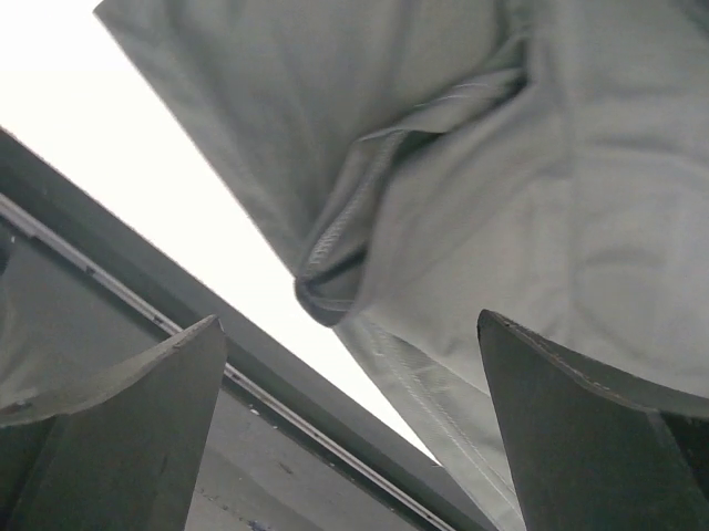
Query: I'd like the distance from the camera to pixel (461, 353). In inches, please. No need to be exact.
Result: Roughly 9 in from the viewpoint.
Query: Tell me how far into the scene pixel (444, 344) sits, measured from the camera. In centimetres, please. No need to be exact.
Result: I'd estimate 23 cm.
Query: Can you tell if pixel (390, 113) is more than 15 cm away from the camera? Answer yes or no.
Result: yes
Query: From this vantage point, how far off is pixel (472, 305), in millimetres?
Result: That's 221 mm.
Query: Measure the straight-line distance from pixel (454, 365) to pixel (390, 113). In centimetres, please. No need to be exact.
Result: About 13 cm.
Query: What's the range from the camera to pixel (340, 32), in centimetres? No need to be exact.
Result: That's 18 cm.
